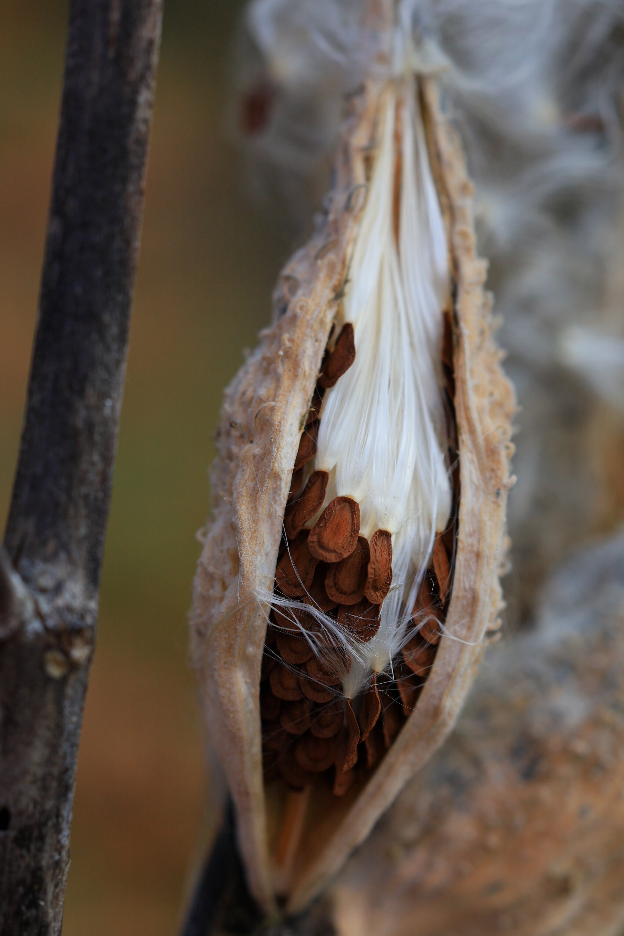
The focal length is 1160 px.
Estimate the actual length of the pod husk at pixel (264, 505). Measure in centimeters.

8.8cm.

Looking at the open seed pod at pixel (355, 503), how wide is it in centimeters?

Somewhere near 2.9cm.

teleop here, will the pod husk at pixel (264, 505) fit between the pads at 5.2cm open? Return a boolean.

true

How far back from the lens is the brown seed at pixel (306, 504) in centimeters?

Looks like 11.4cm.

